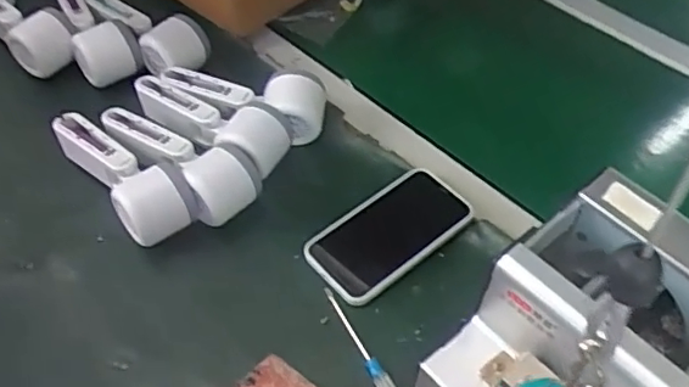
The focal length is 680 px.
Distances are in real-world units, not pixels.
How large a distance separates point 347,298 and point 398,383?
0.080 m

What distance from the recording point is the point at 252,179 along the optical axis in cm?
59.2

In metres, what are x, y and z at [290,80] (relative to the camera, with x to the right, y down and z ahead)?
(-0.051, -0.107, 0.641)

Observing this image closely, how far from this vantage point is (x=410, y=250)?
0.579 meters

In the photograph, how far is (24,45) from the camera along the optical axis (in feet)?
2.275

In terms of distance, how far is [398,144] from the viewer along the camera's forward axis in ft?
2.206

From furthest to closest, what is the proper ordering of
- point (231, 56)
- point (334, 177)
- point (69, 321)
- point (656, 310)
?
point (231, 56) → point (334, 177) → point (69, 321) → point (656, 310)

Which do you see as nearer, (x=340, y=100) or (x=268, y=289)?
(x=268, y=289)

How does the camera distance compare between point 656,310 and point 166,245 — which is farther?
point 166,245

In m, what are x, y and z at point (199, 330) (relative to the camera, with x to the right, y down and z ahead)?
(-0.118, 0.111, 0.549)

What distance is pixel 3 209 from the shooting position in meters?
0.612

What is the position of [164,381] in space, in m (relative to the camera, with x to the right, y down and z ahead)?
(-0.137, 0.144, 0.518)

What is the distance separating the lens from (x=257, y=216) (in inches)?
23.62

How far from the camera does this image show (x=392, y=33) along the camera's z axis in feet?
2.780

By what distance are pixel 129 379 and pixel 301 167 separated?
0.244 m

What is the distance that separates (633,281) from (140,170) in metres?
0.485

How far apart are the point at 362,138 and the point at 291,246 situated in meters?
0.143

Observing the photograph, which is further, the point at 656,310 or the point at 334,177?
the point at 334,177

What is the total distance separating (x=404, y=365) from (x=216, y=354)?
5.87 inches

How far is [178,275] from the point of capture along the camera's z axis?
0.577 meters

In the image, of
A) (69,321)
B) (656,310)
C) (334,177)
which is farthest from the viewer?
(334,177)

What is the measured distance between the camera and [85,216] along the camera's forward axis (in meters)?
0.607

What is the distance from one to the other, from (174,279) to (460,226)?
25.1 cm
